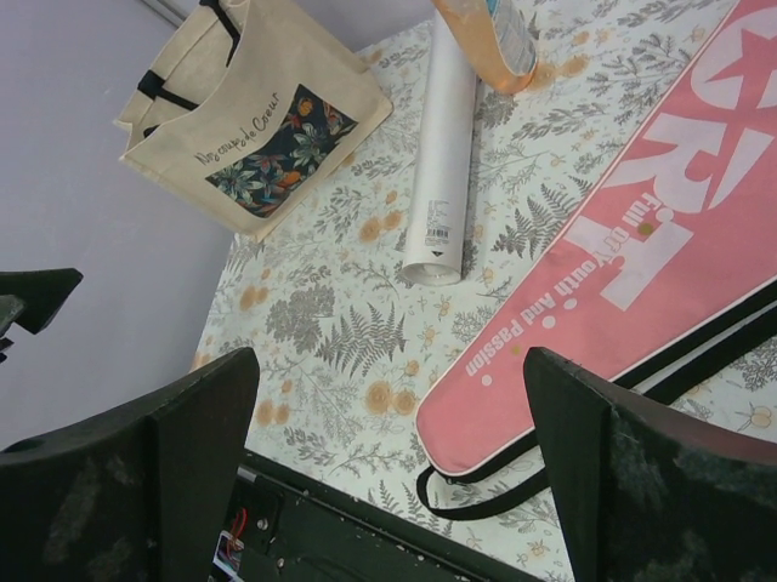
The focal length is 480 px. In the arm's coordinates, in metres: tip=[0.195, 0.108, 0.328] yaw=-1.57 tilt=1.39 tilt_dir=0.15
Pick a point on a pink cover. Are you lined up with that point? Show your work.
Pink cover: pixel (670, 243)
Where the gripper would land if lowered vertically: (649, 461)
Offset right in the image ≈ 0.061 m
Offset up in the image ≈ 0.160 m
Image right, in the arm's axes = (cos(yaw), sin(yaw)) = (cos(-1.57), sin(-1.57)) = (0.001, -1.000)
Image up, in the arm's axes = (-sin(yaw), cos(yaw)) = (1.000, 0.001)
Move = offset right × image right + offset up × image up = 0.061 × (0.001, -1.000) + 0.160 × (1.000, 0.001) = (0.160, -0.061) m
Goal = tip + move = (0.195, 0.108) + (0.160, -0.061) = (0.355, 0.047) m
Length of the move = √(0.160² + (-0.061)²) = 0.171 m
Lined up (within 0.02 m)? 0.171 ≥ 0.02, so no
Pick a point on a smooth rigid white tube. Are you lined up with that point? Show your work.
Smooth rigid white tube: pixel (441, 187)
Where the gripper would land if lowered vertically: (649, 461)
Offset right in the image ≈ -0.131 m
Offset up in the image ≈ 0.295 m
Image right, in the arm's axes = (cos(yaw), sin(yaw)) = (cos(-1.57), sin(-1.57)) = (0.001, -1.000)
Image up, in the arm's axes = (-sin(yaw), cos(yaw)) = (1.000, 0.001)
Move = offset right × image right + offset up × image up = -0.131 × (0.001, -1.000) + 0.295 × (1.000, 0.001) = (0.295, 0.131) m
Goal = tip + move = (0.195, 0.108) + (0.295, 0.131) = (0.490, 0.239) m
Length of the move = √(0.295² + 0.131²) = 0.323 m
Lined up (within 0.02 m)? 0.323 ≥ 0.02, so no
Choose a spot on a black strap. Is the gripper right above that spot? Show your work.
Black strap: pixel (489, 508)
Where the gripper would land if lowered vertically: (649, 461)
Offset right in the image ≈ -0.136 m
Offset up in the image ≈ -0.029 m
Image right, in the arm's axes = (cos(yaw), sin(yaw)) = (cos(-1.57), sin(-1.57)) = (0.001, -1.000)
Image up, in the arm's axes = (-sin(yaw), cos(yaw)) = (1.000, 0.001)
Move = offset right × image right + offset up × image up = -0.136 × (0.001, -1.000) + (-0.029) × (1.000, 0.001) = (-0.029, 0.136) m
Goal = tip + move = (0.195, 0.108) + (-0.029, 0.136) = (0.166, 0.244) m
Length of the move = √((-0.029)² + 0.136²) = 0.139 m
Lined up (within 0.02 m)? 0.139 ≥ 0.02, so no
